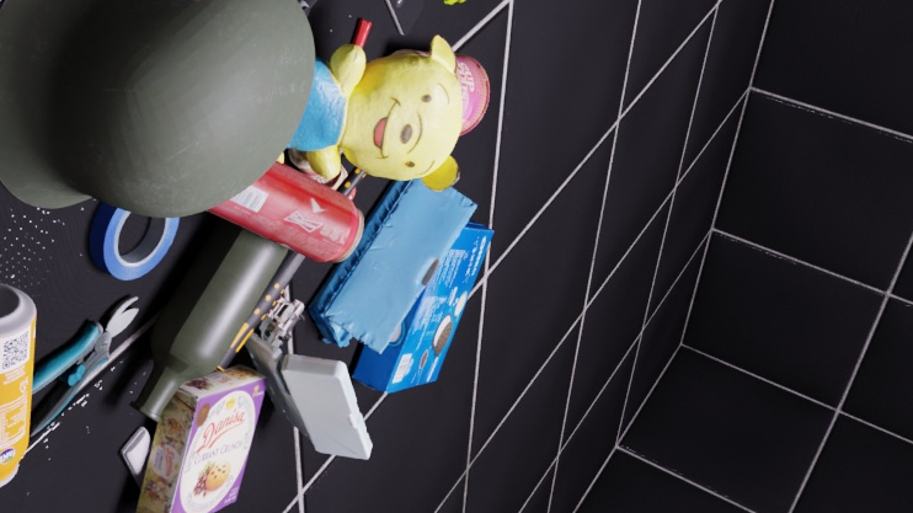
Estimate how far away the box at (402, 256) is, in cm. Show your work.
Endpoints: (435, 191), (336, 346)
Physical size: about 21.9 cm
Apparent size = sqrt((435 - 336)^2 + (346 - 191)^2) = 184 px
Focal length: about 1130 px
Depth = focal length * physical size / apparent size = 1130 * 21.9 / 184 = 134.5 cm
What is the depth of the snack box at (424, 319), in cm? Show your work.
Endpoints: (493, 232), (362, 384)
Physical size: about 27.1 cm
Apparent size = sqrt((493 - 362)^2 + (384 - 232)^2) = 201 px
Depth = focal length * physical size / apparent size = 1130 * 27.1 / 201 = 152.4 cm
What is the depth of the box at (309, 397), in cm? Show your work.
Endpoints: (251, 336), (368, 458)
Physical size: about 18.3 cm
Apparent size = sqrt((368 - 251)^2 + (458 - 336)^2) = 169 px
Depth = focal length * physical size / apparent size = 1130 * 18.3 / 169 = 122.4 cm
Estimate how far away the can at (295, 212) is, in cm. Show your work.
Endpoints: (209, 211), (363, 228)
Physical size: about 13.7 cm
Apparent size = sqrt((363 - 209)^2 + (228 - 211)^2) = 155 px
Depth = focal length * physical size / apparent size = 1130 * 13.7 / 155 = 99.9 cm
